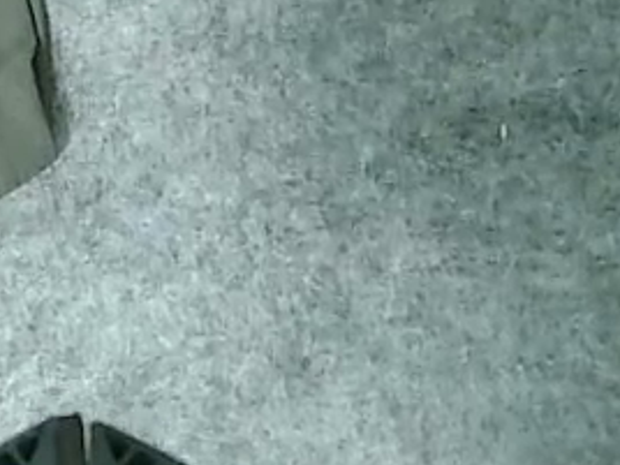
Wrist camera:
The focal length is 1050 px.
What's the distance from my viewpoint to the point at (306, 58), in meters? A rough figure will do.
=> 0.23 m
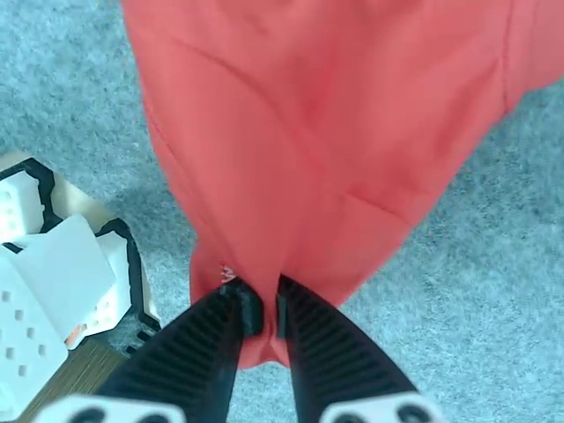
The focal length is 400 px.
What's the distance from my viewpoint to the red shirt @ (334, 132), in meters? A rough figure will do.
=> 0.16 m
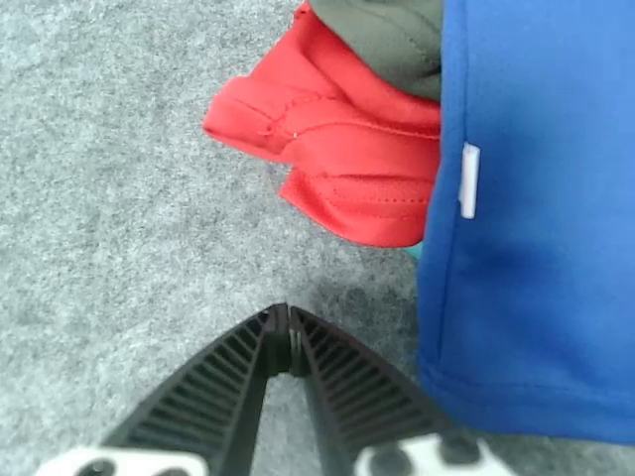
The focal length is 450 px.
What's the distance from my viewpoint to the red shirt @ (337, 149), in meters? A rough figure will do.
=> 0.13 m
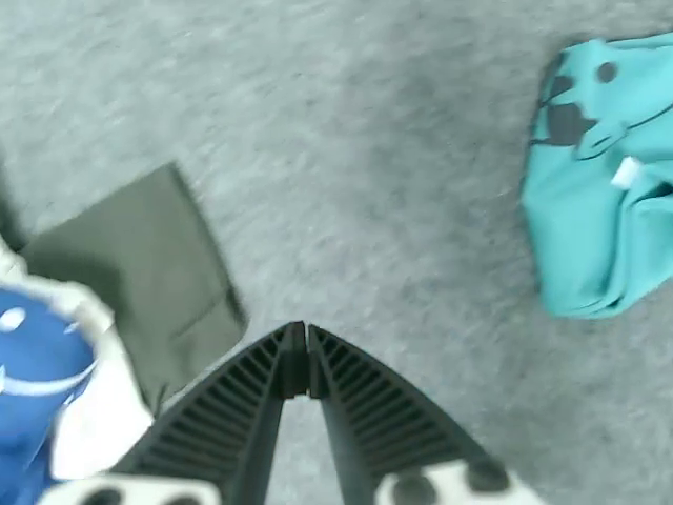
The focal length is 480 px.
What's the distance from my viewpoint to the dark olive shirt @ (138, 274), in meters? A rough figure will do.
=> 0.26 m
